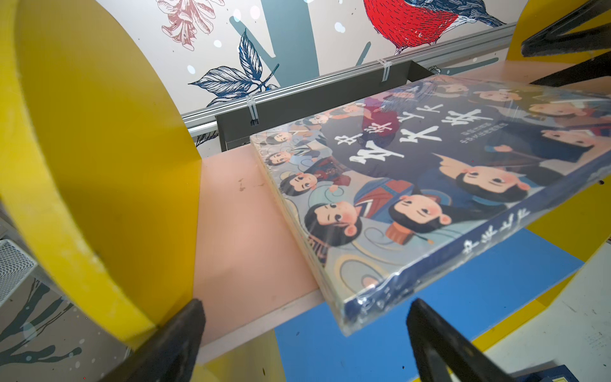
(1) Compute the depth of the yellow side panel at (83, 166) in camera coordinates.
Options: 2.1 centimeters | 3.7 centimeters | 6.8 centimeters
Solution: 6.8 centimeters
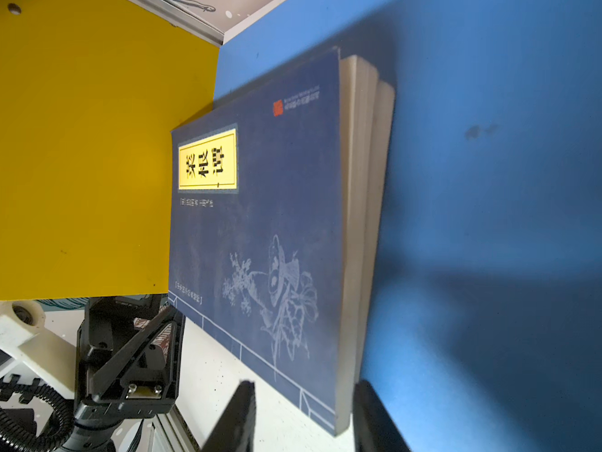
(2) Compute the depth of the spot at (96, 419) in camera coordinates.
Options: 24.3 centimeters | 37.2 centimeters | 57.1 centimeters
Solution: 24.3 centimeters
